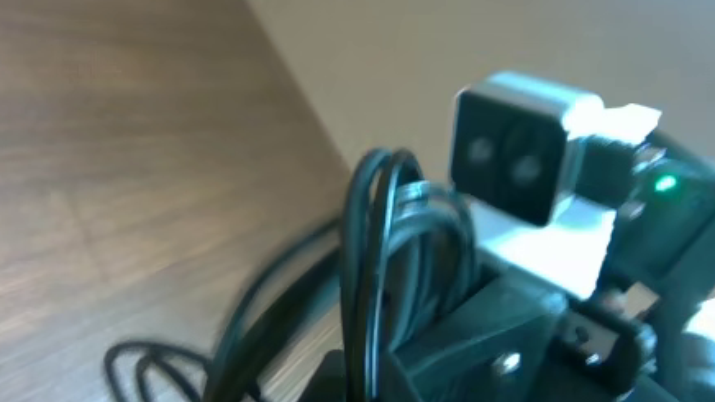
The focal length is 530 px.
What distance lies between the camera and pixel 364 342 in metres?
0.088

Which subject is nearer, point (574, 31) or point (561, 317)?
point (561, 317)

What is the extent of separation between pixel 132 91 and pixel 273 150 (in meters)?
0.207

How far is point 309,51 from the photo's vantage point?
33.91 inches

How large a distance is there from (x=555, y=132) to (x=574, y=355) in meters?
0.076

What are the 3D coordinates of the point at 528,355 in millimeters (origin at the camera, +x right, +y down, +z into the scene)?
(54, 49, 168)

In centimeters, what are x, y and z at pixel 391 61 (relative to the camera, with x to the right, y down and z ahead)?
(5.2, -21.4, 81.0)

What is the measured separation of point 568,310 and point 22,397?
0.365m

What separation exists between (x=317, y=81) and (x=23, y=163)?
0.501 meters

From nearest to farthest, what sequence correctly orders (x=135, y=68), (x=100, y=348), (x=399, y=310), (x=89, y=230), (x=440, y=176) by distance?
(x=399, y=310) → (x=100, y=348) → (x=89, y=230) → (x=135, y=68) → (x=440, y=176)

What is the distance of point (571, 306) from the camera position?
0.181m

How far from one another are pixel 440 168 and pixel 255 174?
293mm

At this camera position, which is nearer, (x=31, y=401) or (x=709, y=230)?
(x=709, y=230)

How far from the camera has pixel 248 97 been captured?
29.22 inches

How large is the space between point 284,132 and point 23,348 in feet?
1.516

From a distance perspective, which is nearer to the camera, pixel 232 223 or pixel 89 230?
pixel 89 230

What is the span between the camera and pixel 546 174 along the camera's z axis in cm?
16.7

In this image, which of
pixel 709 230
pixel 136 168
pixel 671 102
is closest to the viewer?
pixel 709 230

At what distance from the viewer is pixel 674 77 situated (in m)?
0.657

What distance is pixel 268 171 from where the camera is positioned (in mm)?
699

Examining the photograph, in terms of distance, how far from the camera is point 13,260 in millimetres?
401

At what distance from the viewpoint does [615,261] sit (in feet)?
0.745

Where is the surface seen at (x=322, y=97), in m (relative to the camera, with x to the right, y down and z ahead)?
(-0.057, -0.170, 0.870)
